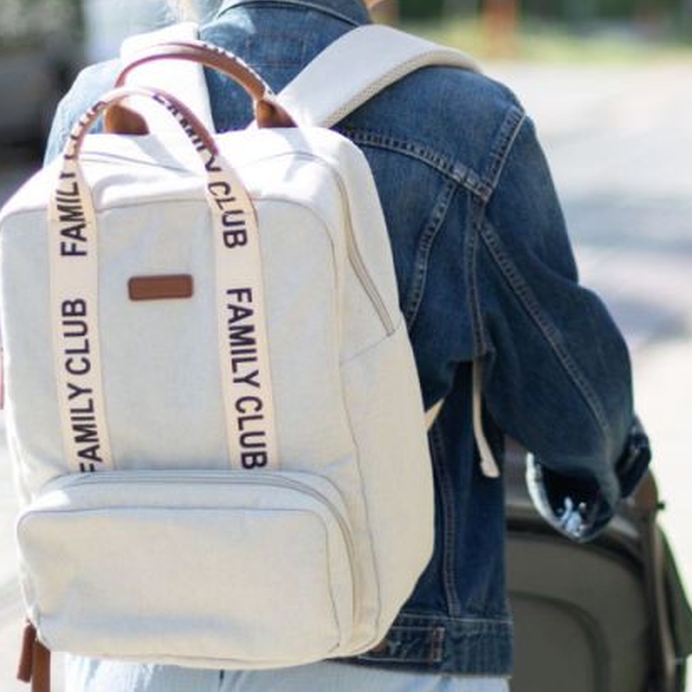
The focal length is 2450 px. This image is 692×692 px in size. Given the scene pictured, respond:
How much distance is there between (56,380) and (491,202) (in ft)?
1.35

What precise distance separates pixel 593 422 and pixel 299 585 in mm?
367

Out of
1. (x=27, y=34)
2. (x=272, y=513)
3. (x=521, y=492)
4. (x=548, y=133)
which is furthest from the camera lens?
(x=548, y=133)

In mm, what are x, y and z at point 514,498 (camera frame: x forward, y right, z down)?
(2663, 182, 164)

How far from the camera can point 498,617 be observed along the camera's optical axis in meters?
2.23

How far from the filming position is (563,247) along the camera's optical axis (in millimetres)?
2195

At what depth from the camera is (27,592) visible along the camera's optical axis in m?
2.17

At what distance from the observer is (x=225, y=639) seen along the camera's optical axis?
206 cm

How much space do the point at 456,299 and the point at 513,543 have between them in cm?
53

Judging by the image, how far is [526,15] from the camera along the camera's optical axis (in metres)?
58.7

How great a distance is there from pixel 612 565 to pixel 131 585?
0.73 m

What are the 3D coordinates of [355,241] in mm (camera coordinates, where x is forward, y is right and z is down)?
(2031, 8, -87)

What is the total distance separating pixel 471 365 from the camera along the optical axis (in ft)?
7.38

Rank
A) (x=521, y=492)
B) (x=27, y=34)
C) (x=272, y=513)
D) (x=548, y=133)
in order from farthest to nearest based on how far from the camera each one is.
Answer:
(x=548, y=133) > (x=27, y=34) > (x=521, y=492) > (x=272, y=513)

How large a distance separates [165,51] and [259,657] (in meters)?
0.53

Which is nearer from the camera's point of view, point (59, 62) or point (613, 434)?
point (613, 434)

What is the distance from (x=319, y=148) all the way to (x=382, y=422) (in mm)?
235

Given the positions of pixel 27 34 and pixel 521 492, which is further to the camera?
pixel 27 34

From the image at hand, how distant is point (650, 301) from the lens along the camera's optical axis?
1112cm

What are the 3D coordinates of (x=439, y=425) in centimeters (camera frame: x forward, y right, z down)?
(225, 9, 7)

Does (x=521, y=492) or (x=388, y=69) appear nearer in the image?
(x=388, y=69)

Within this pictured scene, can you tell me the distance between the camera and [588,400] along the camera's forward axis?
7.34 ft

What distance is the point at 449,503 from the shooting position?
87.4 inches
